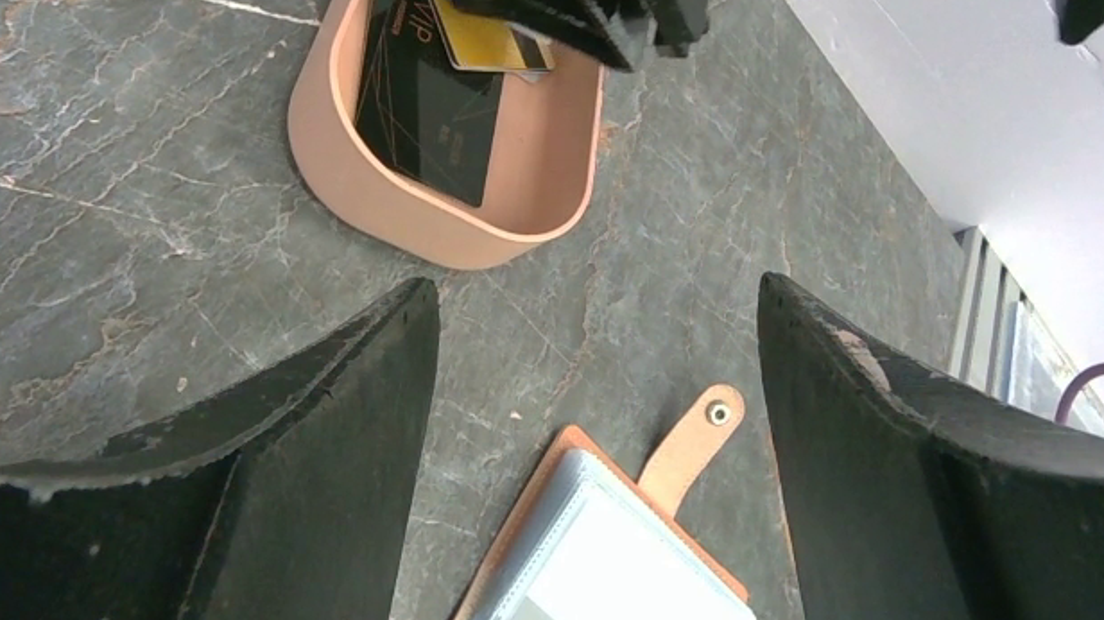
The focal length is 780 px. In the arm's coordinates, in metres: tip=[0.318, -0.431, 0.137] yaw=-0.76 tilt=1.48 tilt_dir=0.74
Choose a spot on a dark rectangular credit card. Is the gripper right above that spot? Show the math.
Dark rectangular credit card: pixel (427, 106)
Where the gripper would land: (337, 437)
Offset right in the picture ≈ 0.007 m
Offset up in the picture ≈ 0.123 m
Picture right, in the arm's axes = (cos(yaw), sin(yaw)) = (cos(-0.76), sin(-0.76)) = (0.725, -0.689)
Picture up, in the arm's axes = (-sin(yaw), cos(yaw)) = (0.689, 0.725)
Move = offset right × picture right + offset up × picture up = 0.007 × (0.725, -0.689) + 0.123 × (0.689, 0.725) = (0.090, 0.084) m
Target = tip + move = (0.318, -0.431) + (0.090, 0.084) = (0.408, -0.347) m
Distance to move = √(0.090² + 0.084²) = 0.123 m
Lined up (within 0.02 m)? 0.123 ≥ 0.02, so no
